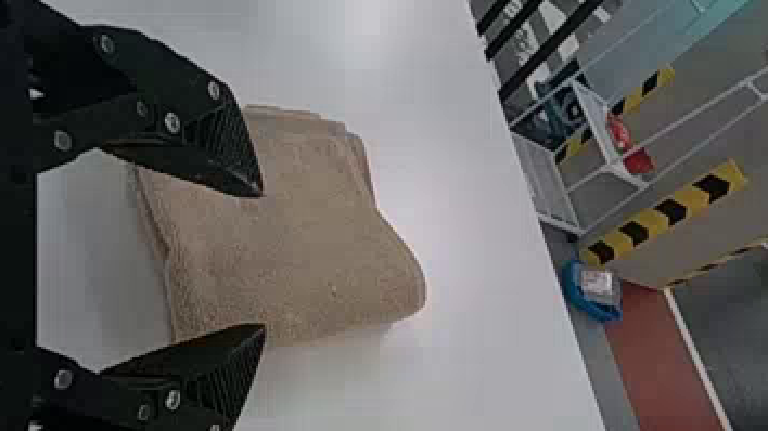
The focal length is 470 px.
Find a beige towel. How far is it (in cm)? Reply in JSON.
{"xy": [293, 260], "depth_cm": 32.6}
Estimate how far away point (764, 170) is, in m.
1.910
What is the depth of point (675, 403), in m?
2.343
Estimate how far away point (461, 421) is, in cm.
39.1
